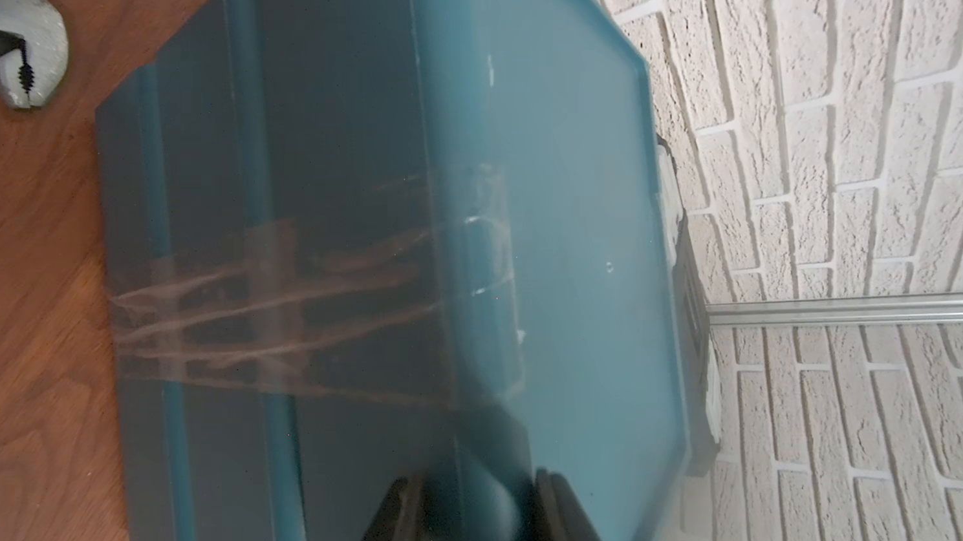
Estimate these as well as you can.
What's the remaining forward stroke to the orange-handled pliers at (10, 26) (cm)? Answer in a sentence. In the pointing direction, the distance still to close between the jaws and the orange-handled pliers at (10, 26) is 14.5 cm.
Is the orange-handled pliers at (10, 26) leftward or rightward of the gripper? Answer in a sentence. Aligning the TCP with the orange-handled pliers at (10, 26) requires a shift to the left.
